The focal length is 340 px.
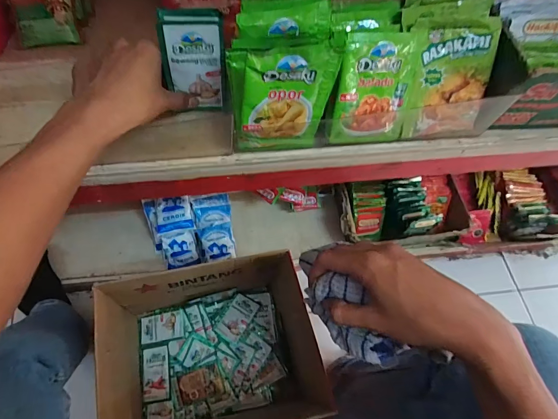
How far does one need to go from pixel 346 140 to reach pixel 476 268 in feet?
2.67

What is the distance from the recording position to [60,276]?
688 mm

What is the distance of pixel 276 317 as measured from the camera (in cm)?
74.8

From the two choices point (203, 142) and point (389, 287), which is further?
point (203, 142)

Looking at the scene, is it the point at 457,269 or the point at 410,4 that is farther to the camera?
the point at 457,269

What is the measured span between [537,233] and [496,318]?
660 millimetres

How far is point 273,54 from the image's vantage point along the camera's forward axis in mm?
300

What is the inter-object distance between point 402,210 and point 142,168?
0.60 meters

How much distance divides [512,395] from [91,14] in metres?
0.63

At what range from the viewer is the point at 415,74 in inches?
15.24

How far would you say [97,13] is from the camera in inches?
18.65

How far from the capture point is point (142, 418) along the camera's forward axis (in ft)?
2.15

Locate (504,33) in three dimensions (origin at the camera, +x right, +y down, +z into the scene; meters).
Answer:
(0.241, -0.190, 0.396)

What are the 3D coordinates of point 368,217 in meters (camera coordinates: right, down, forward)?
(0.195, 0.018, 0.784)

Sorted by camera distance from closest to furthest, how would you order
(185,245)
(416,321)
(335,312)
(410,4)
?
1. (416,321)
2. (335,312)
3. (410,4)
4. (185,245)

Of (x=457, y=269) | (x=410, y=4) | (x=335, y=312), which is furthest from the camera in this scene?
(x=457, y=269)

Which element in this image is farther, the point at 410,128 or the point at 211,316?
the point at 211,316

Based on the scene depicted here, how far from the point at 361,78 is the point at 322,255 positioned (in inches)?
7.41

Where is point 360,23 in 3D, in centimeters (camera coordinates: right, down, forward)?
(8.7, -20.2, 38.2)

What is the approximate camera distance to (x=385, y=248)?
1.055ft

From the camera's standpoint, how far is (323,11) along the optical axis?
1.067ft

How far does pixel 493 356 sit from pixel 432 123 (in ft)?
0.86

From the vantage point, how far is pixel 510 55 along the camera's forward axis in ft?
1.29
